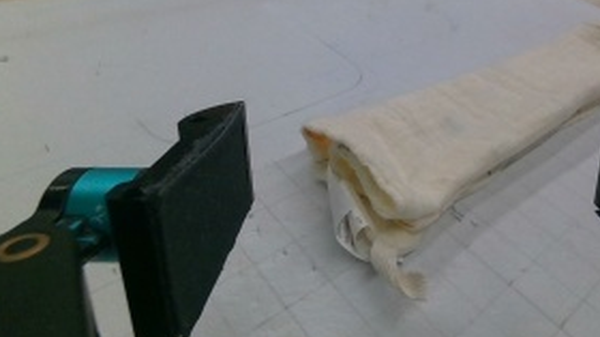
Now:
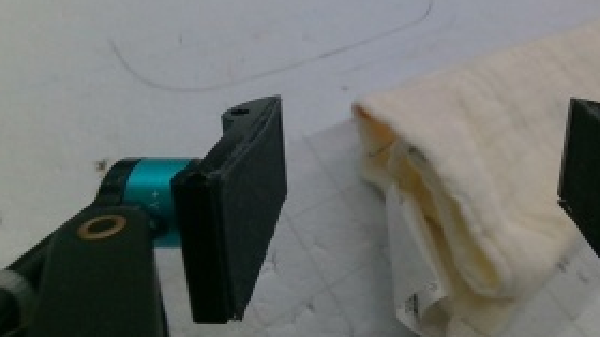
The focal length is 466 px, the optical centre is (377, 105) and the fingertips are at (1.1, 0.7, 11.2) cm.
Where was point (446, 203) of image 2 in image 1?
[362, 171]
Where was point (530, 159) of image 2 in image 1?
[427, 153]
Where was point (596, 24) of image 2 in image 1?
[478, 71]
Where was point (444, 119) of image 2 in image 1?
[365, 132]
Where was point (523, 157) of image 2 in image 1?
[422, 152]
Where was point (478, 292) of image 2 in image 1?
[386, 218]
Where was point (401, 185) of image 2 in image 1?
[339, 176]
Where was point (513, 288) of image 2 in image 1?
[405, 210]
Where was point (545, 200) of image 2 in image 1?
[437, 174]
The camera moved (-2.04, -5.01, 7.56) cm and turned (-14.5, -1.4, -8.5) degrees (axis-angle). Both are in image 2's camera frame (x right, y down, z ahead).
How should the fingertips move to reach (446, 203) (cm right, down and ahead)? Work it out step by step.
Same point in image 1: (362, 171)
Lens distortion: small
With the camera's turn undone = (362, 171) rotated by (14.5, 1.4, 8.5) degrees = (373, 51)
Disparity in y = 51 - 203 = -152 px
Pixels from centre = 51 - 105 = -54 px
Depth = (focal length * move down - pixels from centre * move ahead) / disparity = (466 * (-5.01) - (-54) * 7.56) / (-152) = (-2334.66 - (-408.24)) / (-152) = -1926.42 / (-152) = 12.7 cm
Right of the camera = (x - centre x) * depth / focal length = (446 - 377) * 12.7 / 466 = 1.9 cm
Down from the camera = (y - centre y) * depth / focal length = (203 - 105) * 12.7 / 466 = 2.7 cm
From the fingertips = (right, down, depth) - fingertips = (1.9, 2.7, 12.7) - (1.1, 0.7, 11.2) = (0.8, 2.0, 1.5) cm
Between the fingers? no
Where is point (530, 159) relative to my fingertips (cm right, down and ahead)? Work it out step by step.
Same point in image 1: (427, 153)
Lens distortion: small
With the camera's turn undone = (427, 153) rotated by (14.5, 1.4, 8.5) degrees = (440, 43)
Disparity in y = 43 - 159 = -116 px
Pixels from centre = 43 - 105 = -62 px
Depth = (focal length * move down - pixels from centre * move ahead) / disparity = (466 * (-5.01) - (-62) * 7.56) / (-116) = (-2334.66 - (-468.72)) / (-116) = -1865.94 / (-116) = 16.1 cm
Right of the camera = (x - centre x) * depth / focal length = (530 - 377) * 16.1 / 466 = 5.3 cm
Down from the camera = (y - centre y) * depth / focal length = (159 - 105) * 16.1 / 466 = 1.9 cm
From the fingertips = (right, down, depth) - fingertips = (5.3, 1.9, 16.1) - (1.1, 0.7, 11.2) = (4.2, 1.2, 4.9) cm
Between the fingers? no
